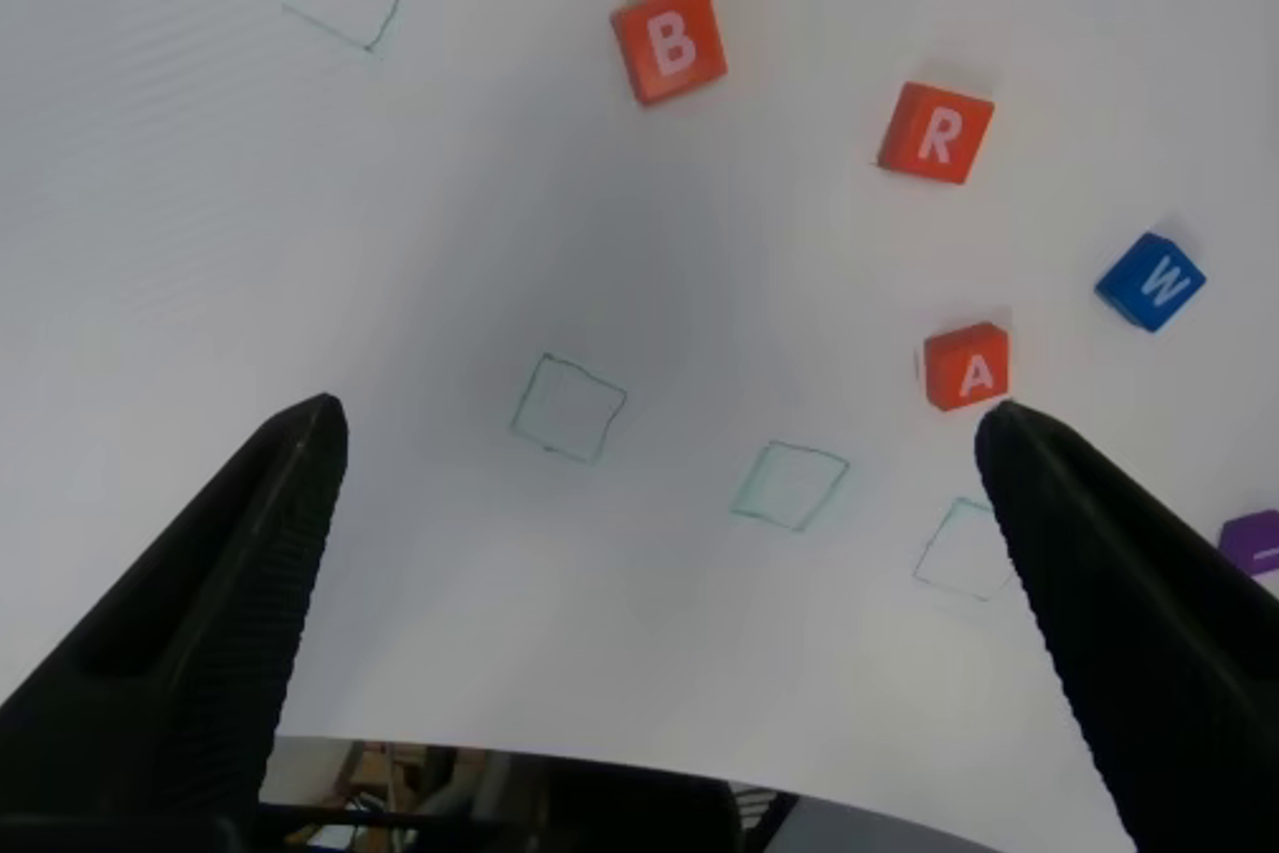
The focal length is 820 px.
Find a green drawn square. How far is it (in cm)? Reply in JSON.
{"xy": [795, 478], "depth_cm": 37.5}
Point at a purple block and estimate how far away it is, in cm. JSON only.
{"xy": [1257, 534], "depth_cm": 42.6}
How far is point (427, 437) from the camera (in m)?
0.335
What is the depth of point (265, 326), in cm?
30.2
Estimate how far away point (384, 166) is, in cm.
28.2
